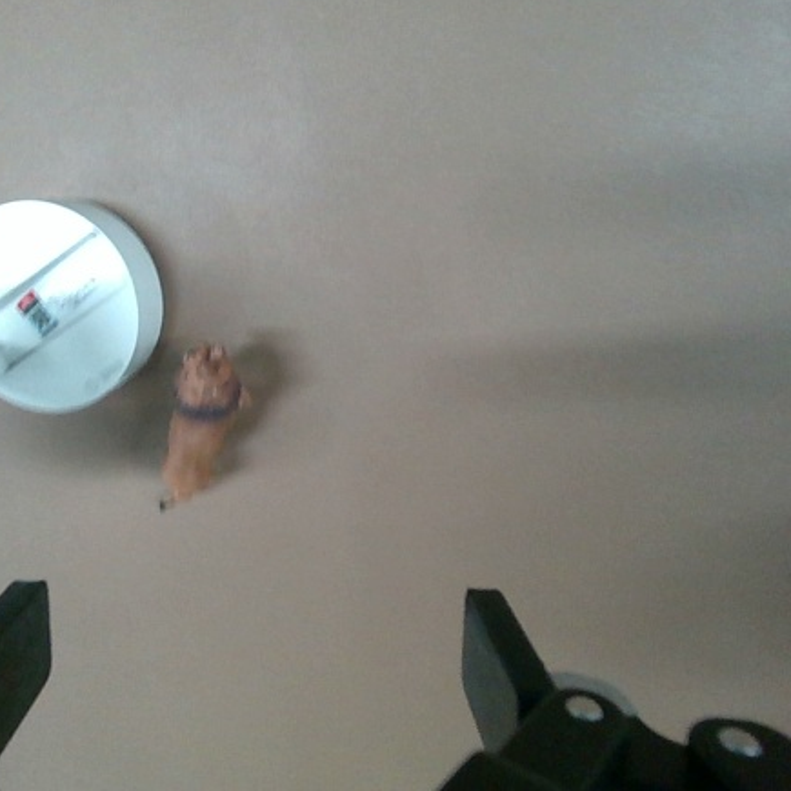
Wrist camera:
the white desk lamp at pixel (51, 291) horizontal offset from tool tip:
13 centimeters left
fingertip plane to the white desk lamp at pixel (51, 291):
24 centimeters
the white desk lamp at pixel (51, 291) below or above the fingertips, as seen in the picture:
above
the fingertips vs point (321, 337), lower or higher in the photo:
lower
